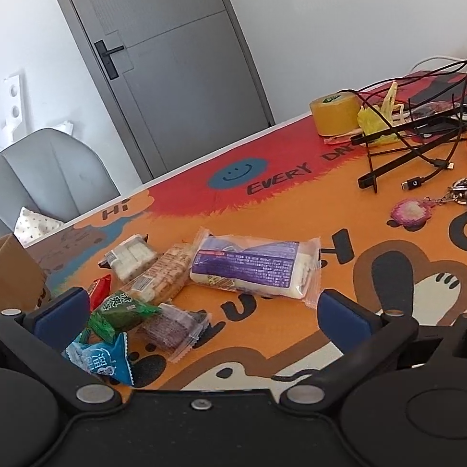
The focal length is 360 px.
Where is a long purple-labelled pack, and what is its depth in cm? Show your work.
Location: (256, 266)
Edges: (253, 294), (261, 238)
Apparent span = √((261 − 253)² + (294 − 238)²) = 57 px
True span ≈ 4.8 cm
Depth = focal length × true span / apparent span = 360 × 4.8 / 57 = 30.3 cm
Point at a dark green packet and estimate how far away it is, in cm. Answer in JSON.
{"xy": [120, 313], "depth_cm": 28.5}
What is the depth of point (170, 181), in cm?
62.2
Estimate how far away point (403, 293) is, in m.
0.23
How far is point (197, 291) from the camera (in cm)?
34.0
